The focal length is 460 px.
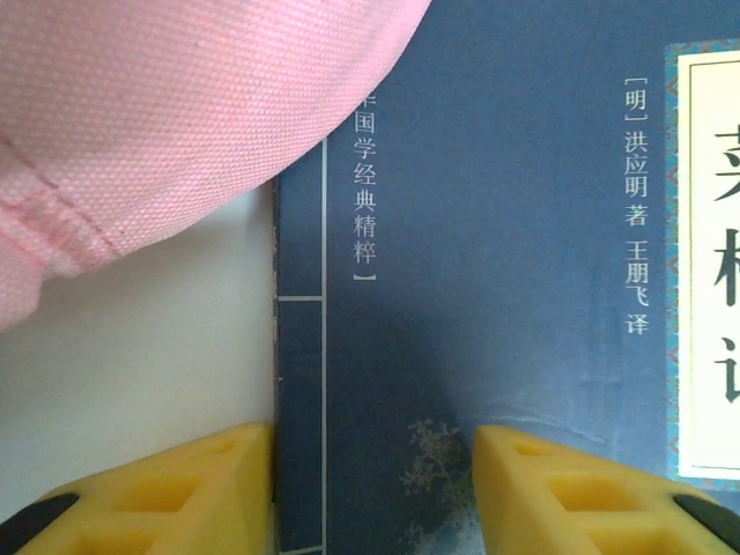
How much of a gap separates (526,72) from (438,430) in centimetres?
8.0

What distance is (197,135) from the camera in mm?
60

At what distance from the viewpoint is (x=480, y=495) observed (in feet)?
0.295

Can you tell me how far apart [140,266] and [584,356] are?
3.60 inches

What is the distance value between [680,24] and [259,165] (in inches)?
3.74

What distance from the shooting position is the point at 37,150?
46 mm

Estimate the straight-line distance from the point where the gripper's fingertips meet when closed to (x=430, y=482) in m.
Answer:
0.014

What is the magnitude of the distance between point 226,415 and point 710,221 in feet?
0.354

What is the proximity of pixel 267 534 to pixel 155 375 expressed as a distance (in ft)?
0.130

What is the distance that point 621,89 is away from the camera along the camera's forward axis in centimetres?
9.8

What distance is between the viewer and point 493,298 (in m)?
0.097

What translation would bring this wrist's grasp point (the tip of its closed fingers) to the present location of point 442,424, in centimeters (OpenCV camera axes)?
(1.4, -0.4, 0.1)

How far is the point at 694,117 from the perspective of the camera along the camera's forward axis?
0.096m

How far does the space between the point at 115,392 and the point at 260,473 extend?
31mm

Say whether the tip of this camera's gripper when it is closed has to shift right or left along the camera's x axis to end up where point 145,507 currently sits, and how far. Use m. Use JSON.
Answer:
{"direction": "left", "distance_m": 0.036}

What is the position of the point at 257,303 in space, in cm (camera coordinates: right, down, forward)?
(-2.3, 0.5, 9.4)

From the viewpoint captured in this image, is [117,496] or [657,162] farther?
[657,162]

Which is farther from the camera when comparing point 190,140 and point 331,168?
point 331,168

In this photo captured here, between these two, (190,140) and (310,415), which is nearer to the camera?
(190,140)

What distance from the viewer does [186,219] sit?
0.071 m

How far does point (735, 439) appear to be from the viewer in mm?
95

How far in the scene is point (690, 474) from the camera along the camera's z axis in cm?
9.8

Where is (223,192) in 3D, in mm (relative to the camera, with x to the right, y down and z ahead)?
(-23, -14, 73)

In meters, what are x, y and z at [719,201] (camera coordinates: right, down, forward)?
(0.074, -0.016, 0.095)
